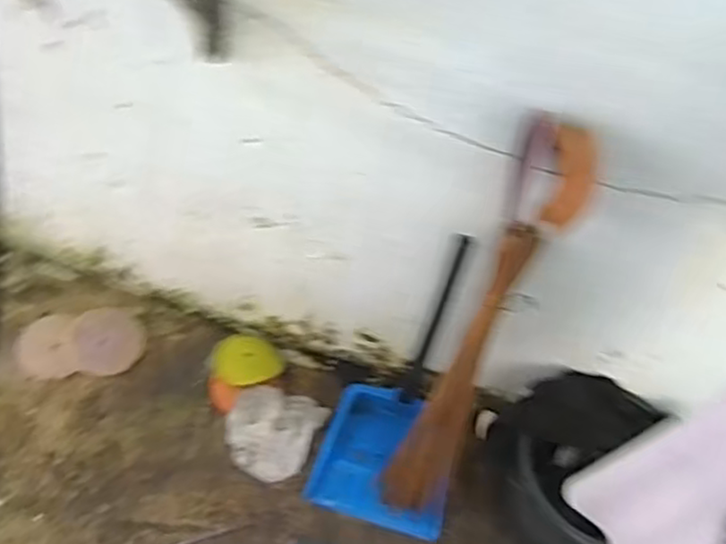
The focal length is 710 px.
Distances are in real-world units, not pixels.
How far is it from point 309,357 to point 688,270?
80.5 cm

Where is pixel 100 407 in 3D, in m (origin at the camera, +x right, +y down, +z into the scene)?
(-0.530, 0.274, 1.434)

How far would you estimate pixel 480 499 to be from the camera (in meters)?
1.442

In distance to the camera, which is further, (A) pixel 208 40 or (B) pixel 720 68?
(A) pixel 208 40

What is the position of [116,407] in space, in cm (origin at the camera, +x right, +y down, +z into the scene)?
(-50.1, 27.6, 144.3)

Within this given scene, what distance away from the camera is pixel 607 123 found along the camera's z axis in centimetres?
90.4

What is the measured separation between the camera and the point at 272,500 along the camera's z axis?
136.6 centimetres

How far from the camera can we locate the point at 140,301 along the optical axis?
5.137 feet

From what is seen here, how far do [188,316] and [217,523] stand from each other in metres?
0.460

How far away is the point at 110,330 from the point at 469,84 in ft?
3.223

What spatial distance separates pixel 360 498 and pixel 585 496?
562 millimetres

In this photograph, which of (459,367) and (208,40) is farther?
(459,367)

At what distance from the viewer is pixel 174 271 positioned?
1486mm

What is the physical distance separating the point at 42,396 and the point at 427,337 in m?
0.780

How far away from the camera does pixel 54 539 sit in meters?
1.297

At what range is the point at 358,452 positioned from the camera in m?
1.404

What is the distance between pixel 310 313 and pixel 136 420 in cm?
41.4

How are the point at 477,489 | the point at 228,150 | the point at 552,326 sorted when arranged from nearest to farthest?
1. the point at 228,150
2. the point at 552,326
3. the point at 477,489

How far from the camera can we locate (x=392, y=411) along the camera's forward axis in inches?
56.43

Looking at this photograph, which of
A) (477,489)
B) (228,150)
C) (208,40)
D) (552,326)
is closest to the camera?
(208,40)

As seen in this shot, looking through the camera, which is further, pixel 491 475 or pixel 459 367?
pixel 491 475

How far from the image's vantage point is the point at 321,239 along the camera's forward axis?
4.051 feet

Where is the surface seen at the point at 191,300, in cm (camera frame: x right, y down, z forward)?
(-37.8, 6.2, 156.2)
